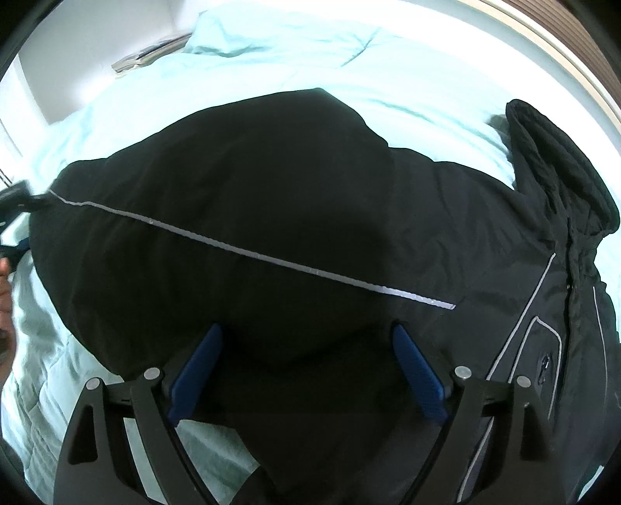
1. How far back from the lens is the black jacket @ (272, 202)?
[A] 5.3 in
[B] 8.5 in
[A]
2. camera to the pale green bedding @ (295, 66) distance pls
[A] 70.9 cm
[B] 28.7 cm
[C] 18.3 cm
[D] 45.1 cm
[B]
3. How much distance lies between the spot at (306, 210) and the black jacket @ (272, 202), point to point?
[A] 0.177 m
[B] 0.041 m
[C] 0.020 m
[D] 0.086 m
[C]
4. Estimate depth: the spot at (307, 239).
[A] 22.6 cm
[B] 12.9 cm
[B]
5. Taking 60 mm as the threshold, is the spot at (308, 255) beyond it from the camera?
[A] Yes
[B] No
[A]
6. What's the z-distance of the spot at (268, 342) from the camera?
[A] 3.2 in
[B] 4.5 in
[B]
